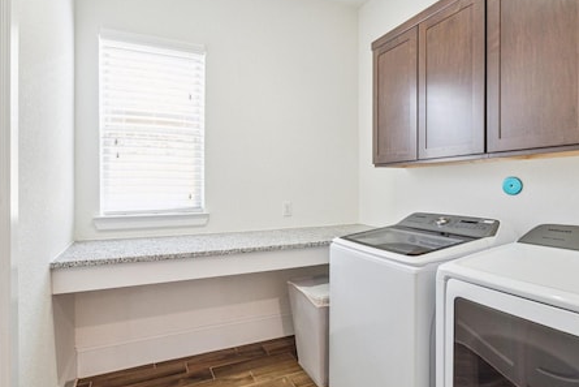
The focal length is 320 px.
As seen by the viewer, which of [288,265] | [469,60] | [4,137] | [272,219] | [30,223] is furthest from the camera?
[272,219]

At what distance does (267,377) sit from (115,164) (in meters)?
1.65

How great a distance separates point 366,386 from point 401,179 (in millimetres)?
1409

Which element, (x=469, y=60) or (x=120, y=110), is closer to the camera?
(x=469, y=60)

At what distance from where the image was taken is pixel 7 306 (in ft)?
3.17

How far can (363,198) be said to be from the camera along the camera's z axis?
2738 mm

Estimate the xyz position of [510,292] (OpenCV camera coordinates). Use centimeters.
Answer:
(64, 29, 93)

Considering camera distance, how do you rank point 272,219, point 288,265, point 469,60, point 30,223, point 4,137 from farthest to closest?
point 272,219 → point 288,265 → point 469,60 → point 30,223 → point 4,137

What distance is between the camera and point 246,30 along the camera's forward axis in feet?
7.77

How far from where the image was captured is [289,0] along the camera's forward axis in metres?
2.52

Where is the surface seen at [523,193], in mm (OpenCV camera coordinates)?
(1168, 1, 1614)

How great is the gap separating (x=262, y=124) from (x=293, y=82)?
442 millimetres

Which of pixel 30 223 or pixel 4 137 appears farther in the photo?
pixel 30 223

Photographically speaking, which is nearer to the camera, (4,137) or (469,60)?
(4,137)

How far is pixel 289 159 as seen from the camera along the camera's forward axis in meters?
2.53

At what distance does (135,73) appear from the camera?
6.74ft

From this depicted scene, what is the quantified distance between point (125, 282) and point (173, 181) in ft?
2.54

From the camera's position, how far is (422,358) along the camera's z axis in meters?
1.22

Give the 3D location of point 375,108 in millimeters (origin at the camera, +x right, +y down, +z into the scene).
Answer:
(585, -578, 2191)

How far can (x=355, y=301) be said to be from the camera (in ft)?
4.97

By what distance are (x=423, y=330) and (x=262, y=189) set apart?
152cm

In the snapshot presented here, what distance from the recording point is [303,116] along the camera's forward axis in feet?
8.47

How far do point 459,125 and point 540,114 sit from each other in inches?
14.0
